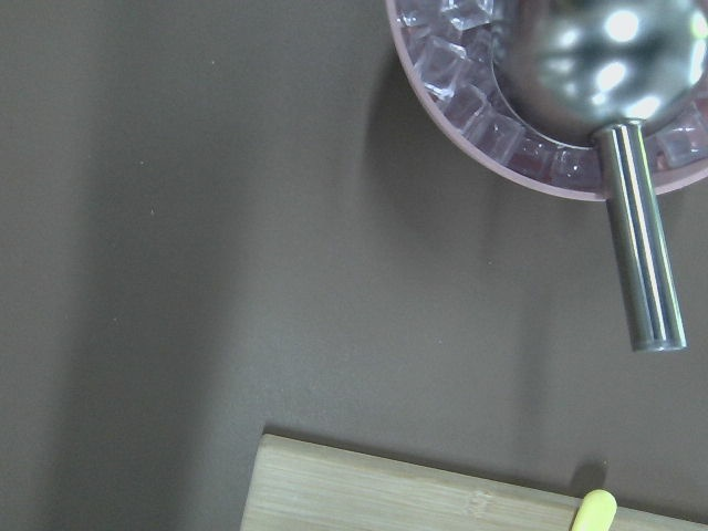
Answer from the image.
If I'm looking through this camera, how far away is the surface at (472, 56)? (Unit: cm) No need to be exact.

25 cm.

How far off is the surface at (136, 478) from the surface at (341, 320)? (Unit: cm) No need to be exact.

17 cm

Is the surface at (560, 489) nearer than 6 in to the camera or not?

Nope

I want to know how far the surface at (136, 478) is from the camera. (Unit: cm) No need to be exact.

Around 33 cm.

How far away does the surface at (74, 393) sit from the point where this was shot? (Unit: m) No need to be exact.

It's about 0.33 m away.

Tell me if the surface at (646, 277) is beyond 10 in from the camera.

Nope

